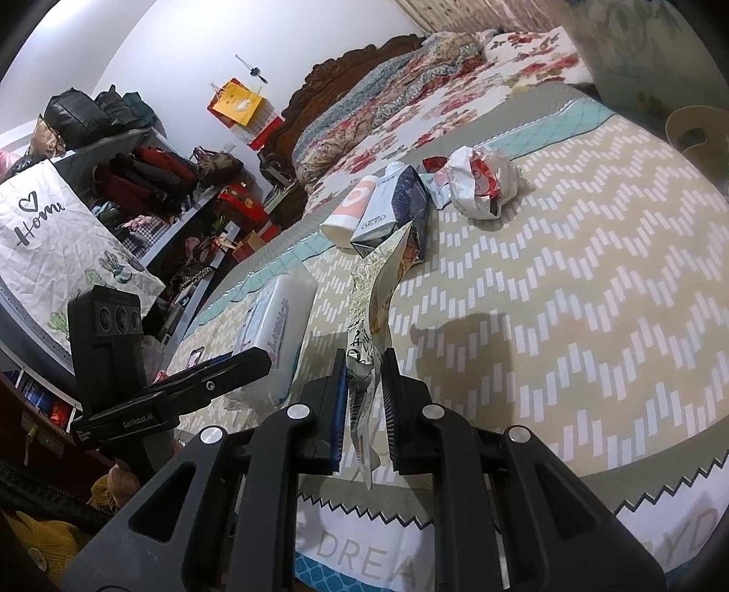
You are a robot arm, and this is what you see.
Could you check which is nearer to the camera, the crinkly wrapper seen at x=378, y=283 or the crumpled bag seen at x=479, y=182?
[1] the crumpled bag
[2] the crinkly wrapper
2
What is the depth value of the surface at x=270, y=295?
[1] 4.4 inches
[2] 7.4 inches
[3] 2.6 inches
2
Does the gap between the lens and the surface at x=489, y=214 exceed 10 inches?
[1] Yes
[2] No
2
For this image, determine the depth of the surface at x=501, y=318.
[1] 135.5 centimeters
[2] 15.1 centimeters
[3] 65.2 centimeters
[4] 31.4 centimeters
2
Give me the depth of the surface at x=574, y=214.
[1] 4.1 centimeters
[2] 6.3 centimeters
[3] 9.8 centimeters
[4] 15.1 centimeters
4
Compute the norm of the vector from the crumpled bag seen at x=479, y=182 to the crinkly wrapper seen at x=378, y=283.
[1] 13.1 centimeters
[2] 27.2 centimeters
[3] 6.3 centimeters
1
